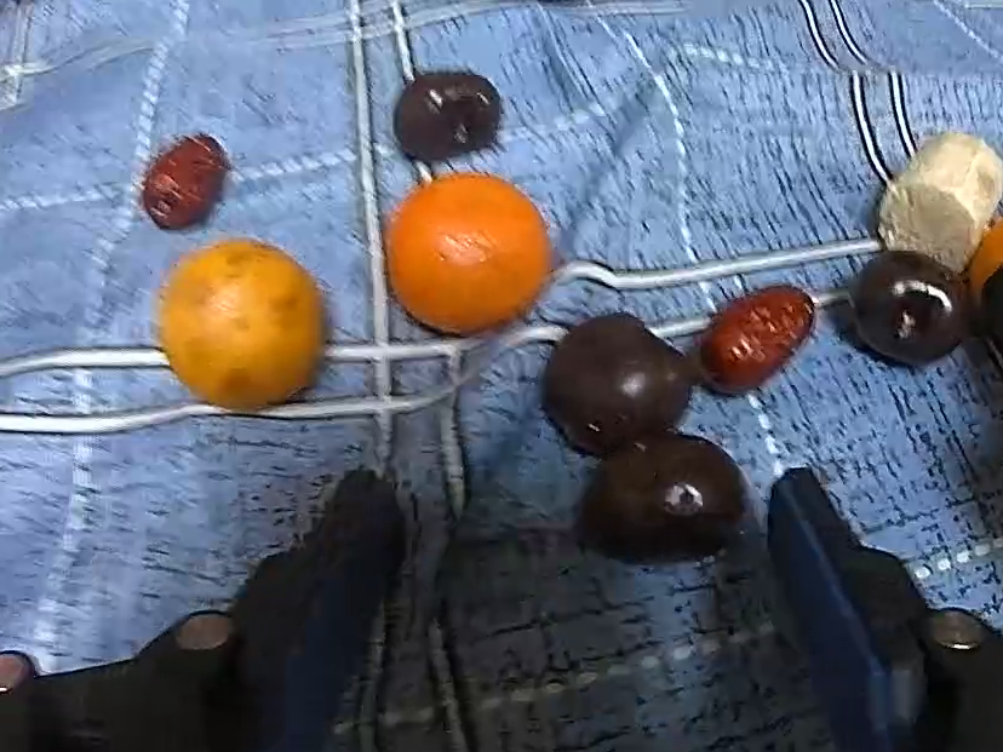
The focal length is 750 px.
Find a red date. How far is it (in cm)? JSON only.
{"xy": [754, 339], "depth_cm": 14.6}
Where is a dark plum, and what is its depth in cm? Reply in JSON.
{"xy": [662, 497], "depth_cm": 11.7}
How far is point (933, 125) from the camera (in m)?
0.219
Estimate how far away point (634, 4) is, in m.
0.256
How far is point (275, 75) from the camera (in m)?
0.216
